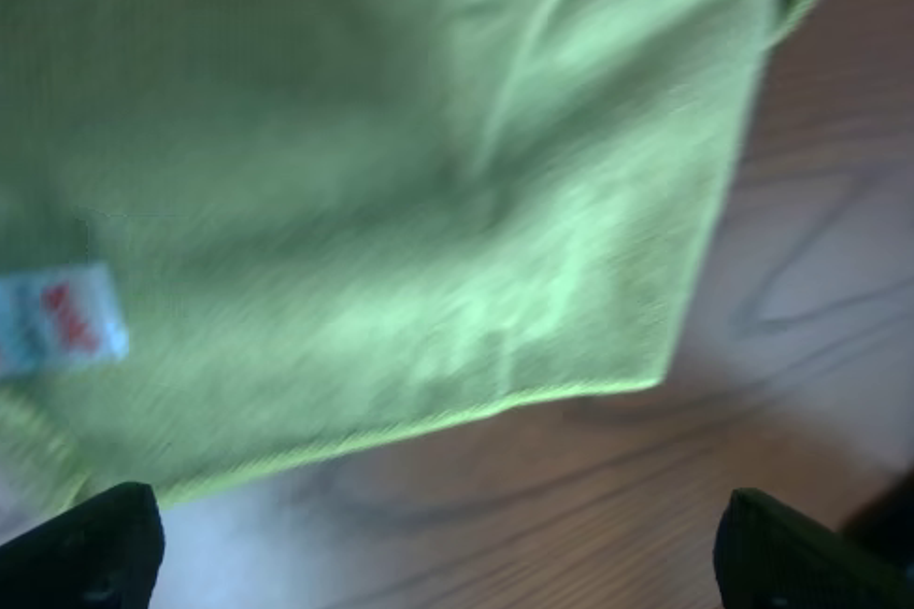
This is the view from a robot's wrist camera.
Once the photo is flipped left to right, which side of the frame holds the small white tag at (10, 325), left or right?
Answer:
right
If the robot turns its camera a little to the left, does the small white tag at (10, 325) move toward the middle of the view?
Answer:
yes
